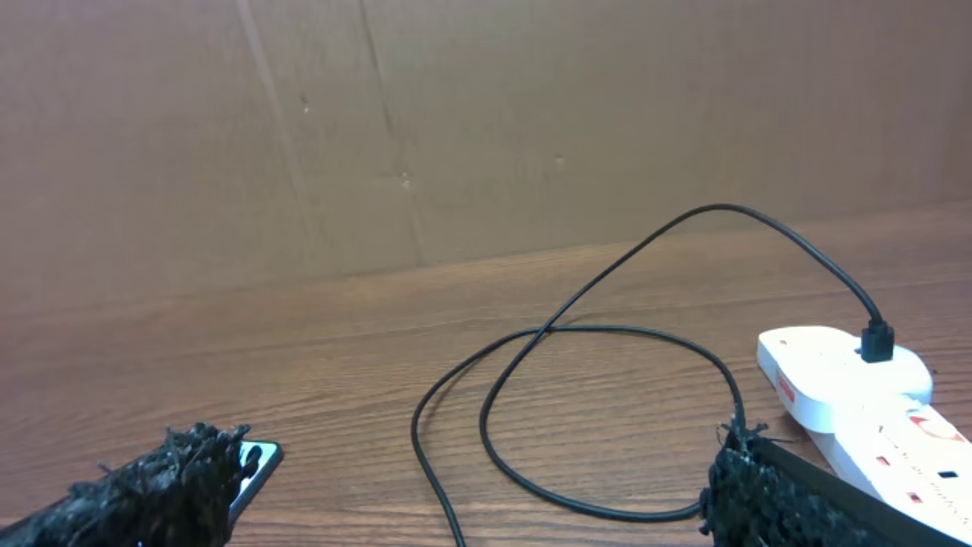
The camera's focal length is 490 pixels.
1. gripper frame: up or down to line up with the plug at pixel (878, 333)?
down
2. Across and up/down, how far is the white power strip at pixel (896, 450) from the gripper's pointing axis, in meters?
0.220 m to the right, 0.123 m down
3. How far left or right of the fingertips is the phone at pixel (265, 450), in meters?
0.167 m to the left
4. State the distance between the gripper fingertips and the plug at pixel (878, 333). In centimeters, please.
28.0 cm
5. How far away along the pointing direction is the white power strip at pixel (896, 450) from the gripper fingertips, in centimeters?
12.6 cm
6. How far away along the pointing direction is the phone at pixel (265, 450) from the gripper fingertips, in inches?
8.3 in
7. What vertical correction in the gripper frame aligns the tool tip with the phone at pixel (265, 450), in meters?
0.210 m down
